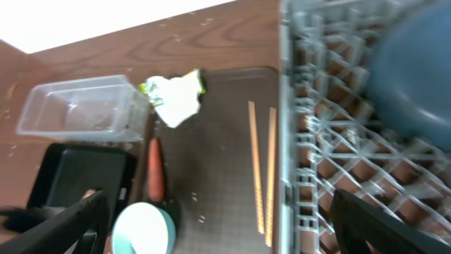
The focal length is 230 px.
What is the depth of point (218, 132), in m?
0.463
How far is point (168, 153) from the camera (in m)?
0.491
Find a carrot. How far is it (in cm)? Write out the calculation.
Position in the image: (156, 179)
Opposite edges: (156, 138), (156, 201)
Span in the image = 201 - 138 = 63 px
Actual span: about 13.2 cm
Depth = focal length * actual span / span in the image = 230 * 13.2 / 63 = 48.2 cm
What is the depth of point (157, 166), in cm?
47.0
